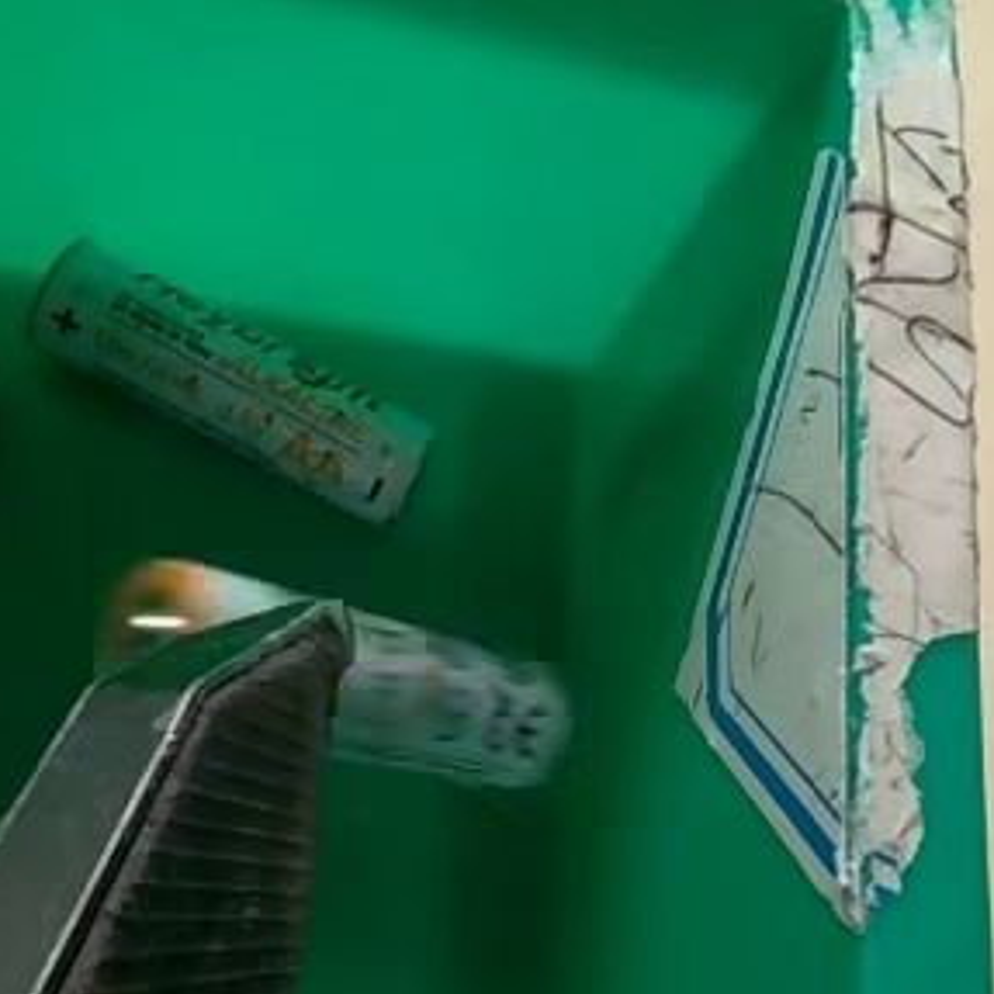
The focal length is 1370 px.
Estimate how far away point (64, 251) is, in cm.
17.7
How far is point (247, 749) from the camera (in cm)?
7.9
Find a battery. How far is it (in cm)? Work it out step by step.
Location: (112, 316)
Edges: (47, 284), (413, 480)
Span in the image = √((413 − 47)² + (480 − 284)²) = 415 px
Real span ≈ 5.3 cm
Distance = focal length × real span / span in the image = 1370 × 5.3 / 415 = 17.5 cm
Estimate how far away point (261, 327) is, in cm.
19.2
